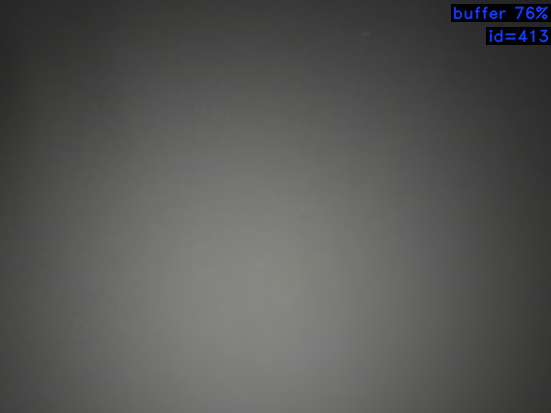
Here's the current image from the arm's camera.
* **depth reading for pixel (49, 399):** 386 mm
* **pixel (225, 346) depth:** 395 mm
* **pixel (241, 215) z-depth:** 399 mm
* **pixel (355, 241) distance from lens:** 403 mm
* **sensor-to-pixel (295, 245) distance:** 400 mm
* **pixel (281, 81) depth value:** 404 mm
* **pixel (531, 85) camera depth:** 415 mm
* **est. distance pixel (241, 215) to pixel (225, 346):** 54 mm
